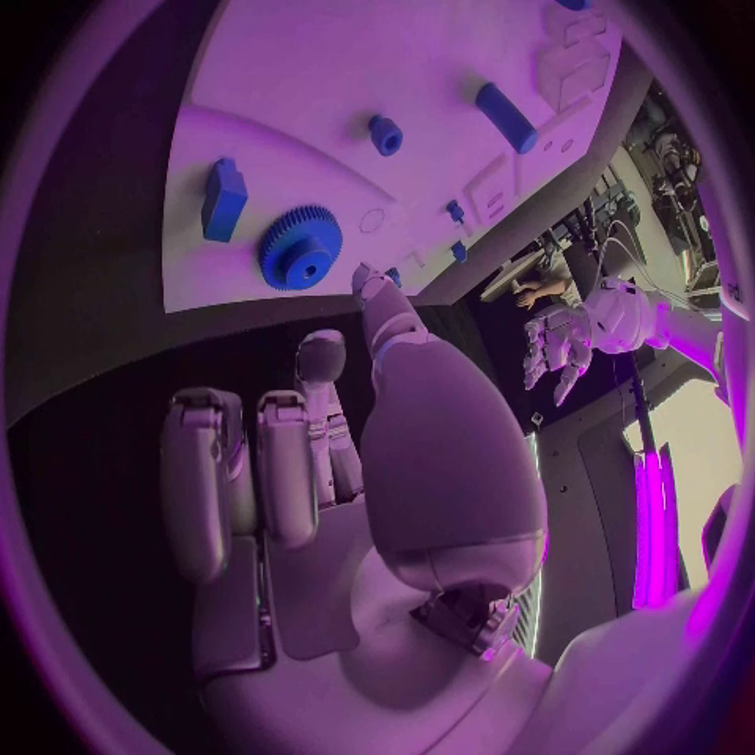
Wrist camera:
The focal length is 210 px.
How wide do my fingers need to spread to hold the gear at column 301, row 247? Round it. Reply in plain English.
6 cm
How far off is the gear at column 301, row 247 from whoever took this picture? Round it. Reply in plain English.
I'd say 12 cm.
